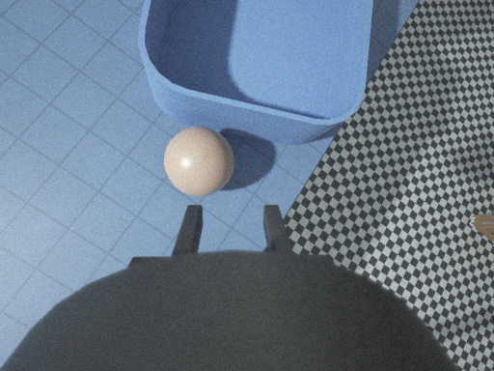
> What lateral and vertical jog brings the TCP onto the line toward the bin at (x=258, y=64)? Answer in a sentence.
To aim the arm at the bin, jog it 0.030 metres to the right and 0.063 metres up.
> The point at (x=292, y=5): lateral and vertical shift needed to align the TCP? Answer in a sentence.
The end effector points straight at the point at (x=292, y=5) after shifting 0.076 metres to the right and 0.130 metres up.
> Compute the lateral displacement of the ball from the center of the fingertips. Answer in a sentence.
Relative to the jaws, the side-to-side position of the ball is 0.029 metres to the left.
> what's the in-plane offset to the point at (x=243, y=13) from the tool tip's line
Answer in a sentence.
Lining up the fingers on the point at (x=243, y=13) means moving them 0.015 metres to the right and 0.118 metres up.
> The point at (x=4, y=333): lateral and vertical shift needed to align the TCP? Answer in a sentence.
To point right at the point at (x=4, y=333), I need to shift 0.209 metres to the left and 0.159 metres down.
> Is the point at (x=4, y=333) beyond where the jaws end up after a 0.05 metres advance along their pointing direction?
Yes.
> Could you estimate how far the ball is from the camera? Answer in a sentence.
Seen from the camera, the ball lies at a depth of 0.233 metres.
